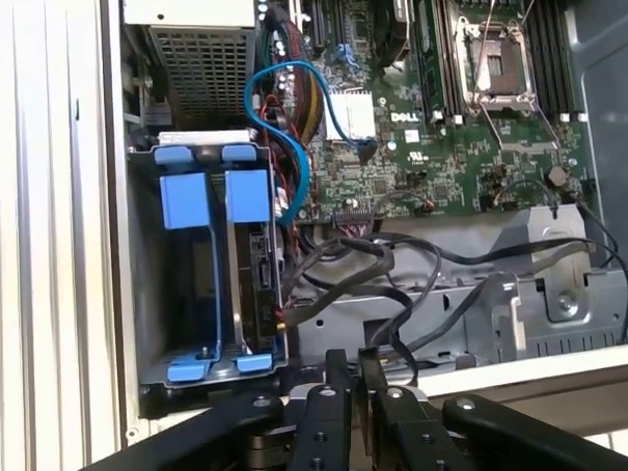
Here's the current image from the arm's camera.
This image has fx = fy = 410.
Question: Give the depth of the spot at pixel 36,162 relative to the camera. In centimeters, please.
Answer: 32.9 centimeters

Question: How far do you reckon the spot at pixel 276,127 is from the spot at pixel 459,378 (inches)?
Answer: 8.4 inches

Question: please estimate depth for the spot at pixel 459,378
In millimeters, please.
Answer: 203 millimeters

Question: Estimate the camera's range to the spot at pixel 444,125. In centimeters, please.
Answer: 37.8 centimeters

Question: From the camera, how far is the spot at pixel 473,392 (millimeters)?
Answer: 204 millimeters

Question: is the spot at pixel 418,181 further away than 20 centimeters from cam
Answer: Yes

